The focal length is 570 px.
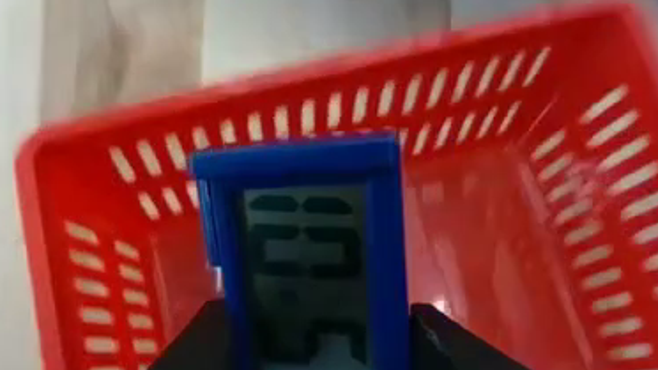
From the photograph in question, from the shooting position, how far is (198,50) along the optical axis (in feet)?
0.655

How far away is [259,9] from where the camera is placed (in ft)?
0.677

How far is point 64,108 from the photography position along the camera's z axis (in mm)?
190

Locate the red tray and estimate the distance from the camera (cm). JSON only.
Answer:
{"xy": [565, 241], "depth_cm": 17.7}

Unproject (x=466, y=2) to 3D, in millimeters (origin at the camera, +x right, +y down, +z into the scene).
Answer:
(48, -64, 212)

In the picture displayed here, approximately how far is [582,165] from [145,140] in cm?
11.9

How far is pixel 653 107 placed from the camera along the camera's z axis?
14.1cm

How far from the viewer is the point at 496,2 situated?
0.213 m

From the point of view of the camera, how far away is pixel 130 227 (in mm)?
160

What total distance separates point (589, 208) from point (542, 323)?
0.036 m

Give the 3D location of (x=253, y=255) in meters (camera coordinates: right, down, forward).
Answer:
(-0.012, 0.011, 0.091)

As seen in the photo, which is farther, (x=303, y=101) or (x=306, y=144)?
(x=303, y=101)

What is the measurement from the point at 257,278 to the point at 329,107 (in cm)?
7.5

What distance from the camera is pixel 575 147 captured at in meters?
0.167

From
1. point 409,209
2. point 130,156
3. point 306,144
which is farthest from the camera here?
point 409,209

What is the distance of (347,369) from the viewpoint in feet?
0.312

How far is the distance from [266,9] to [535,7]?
95mm

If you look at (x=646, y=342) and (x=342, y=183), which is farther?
(x=646, y=342)
